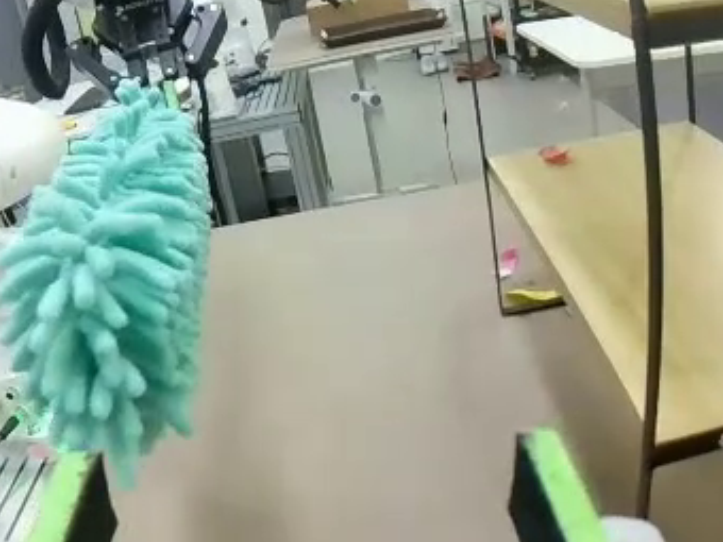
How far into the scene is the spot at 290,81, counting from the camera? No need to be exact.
252 centimetres
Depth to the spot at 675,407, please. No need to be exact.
33 centimetres
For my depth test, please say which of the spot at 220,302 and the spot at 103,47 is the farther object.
the spot at 220,302
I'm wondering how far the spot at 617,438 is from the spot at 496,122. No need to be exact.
425 centimetres
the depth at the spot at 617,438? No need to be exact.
55 centimetres
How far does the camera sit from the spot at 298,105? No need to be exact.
239 centimetres
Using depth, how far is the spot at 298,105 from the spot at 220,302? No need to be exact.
161 centimetres
